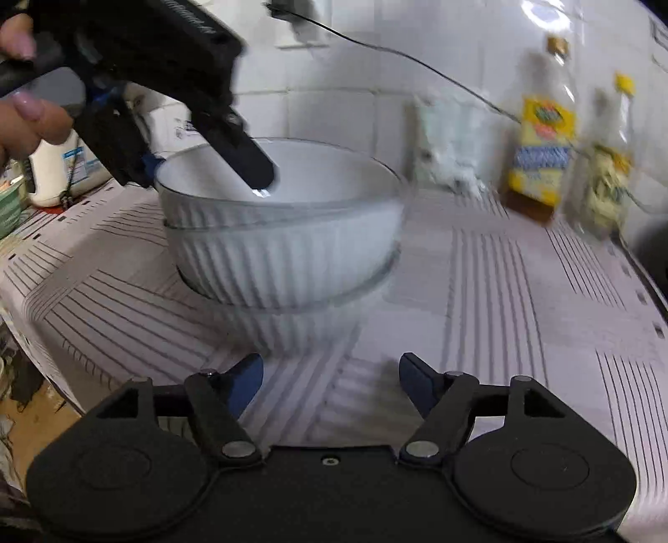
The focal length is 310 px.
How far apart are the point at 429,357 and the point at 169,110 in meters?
0.645

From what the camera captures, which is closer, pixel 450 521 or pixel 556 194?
pixel 450 521

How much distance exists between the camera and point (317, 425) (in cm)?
13.6

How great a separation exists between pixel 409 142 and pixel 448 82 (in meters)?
0.113

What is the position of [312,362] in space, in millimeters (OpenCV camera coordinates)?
(-9, 41, 166)

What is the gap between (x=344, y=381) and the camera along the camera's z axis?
0.157m

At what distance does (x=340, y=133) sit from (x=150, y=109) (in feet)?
1.419

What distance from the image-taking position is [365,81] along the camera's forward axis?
0.385 metres

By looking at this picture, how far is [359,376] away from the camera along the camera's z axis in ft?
0.525

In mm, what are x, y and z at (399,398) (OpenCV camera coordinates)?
(35, 57, 149)

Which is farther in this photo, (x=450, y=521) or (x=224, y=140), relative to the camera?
(x=224, y=140)

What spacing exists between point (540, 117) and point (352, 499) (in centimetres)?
41.4

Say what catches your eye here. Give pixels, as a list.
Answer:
- bowls [284, 242]
- white bottle [50, 170]

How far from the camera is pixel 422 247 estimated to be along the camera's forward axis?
26.8 cm

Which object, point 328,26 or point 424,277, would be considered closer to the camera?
point 424,277

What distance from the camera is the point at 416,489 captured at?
0.151 ft

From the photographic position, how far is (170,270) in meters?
0.233

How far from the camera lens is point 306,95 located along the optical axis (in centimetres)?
42.4
